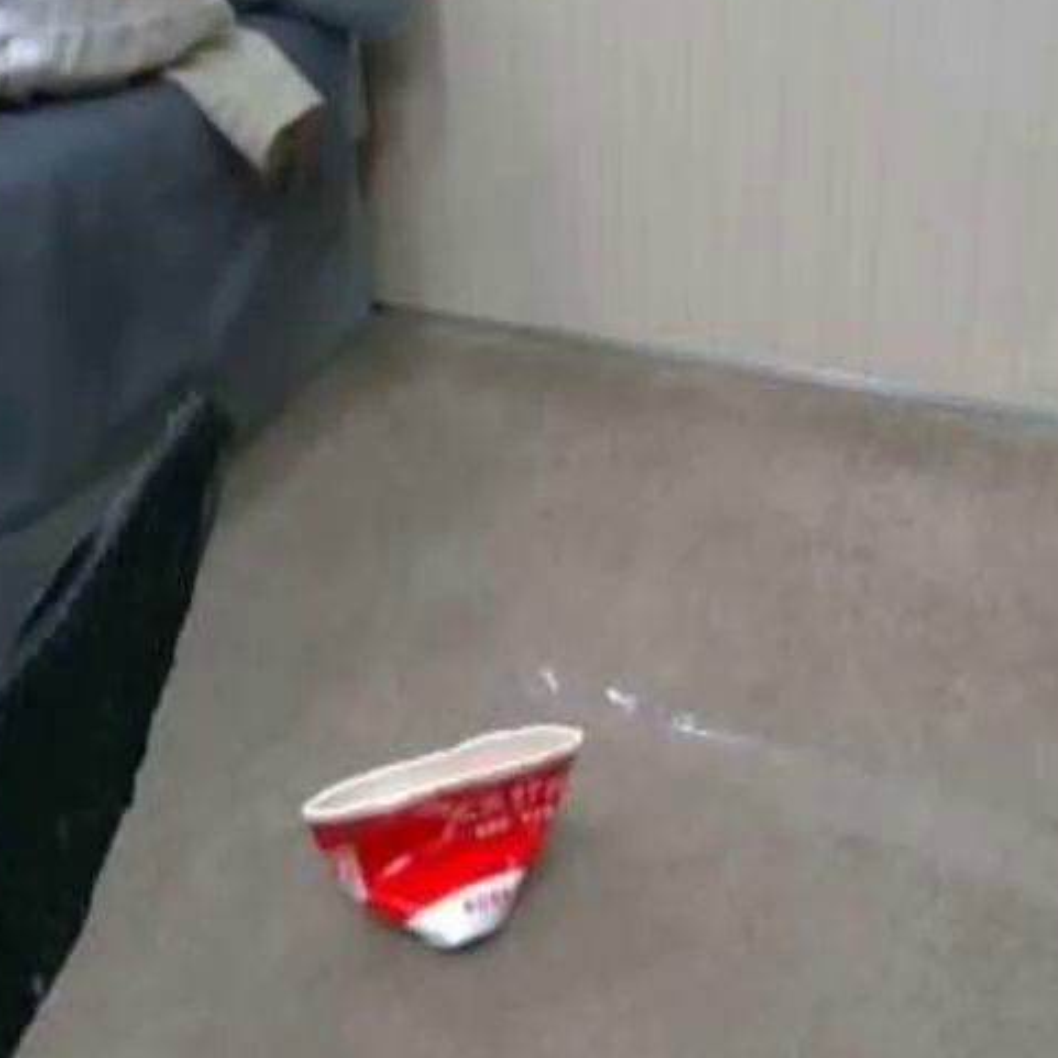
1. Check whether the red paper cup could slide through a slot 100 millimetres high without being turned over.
yes
